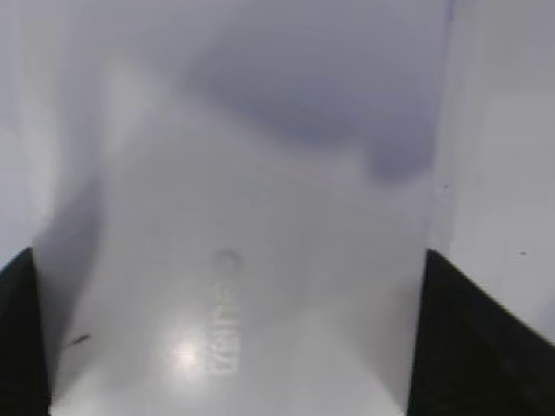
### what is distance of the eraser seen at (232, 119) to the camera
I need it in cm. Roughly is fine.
about 9cm

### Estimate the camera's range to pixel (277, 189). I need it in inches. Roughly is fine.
about 4in

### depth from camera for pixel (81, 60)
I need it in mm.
about 89mm

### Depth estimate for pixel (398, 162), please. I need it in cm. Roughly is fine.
about 10cm

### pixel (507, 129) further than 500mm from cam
no

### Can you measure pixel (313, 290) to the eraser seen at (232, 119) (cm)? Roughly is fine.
about 3cm

